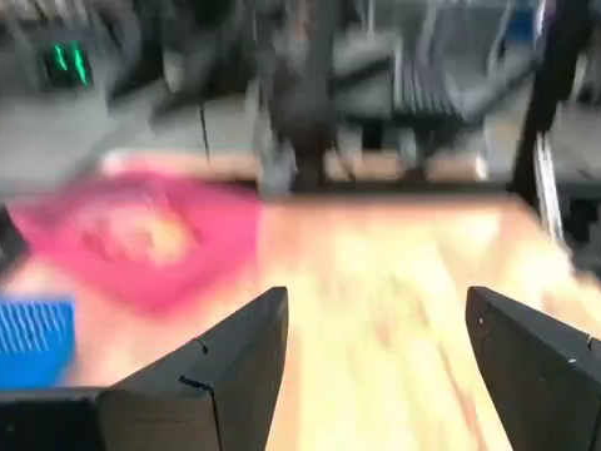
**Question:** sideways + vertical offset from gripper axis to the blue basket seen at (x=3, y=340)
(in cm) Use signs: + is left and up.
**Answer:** +32.2, -16.8

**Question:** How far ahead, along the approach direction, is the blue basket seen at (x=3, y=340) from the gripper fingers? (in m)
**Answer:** 0.216

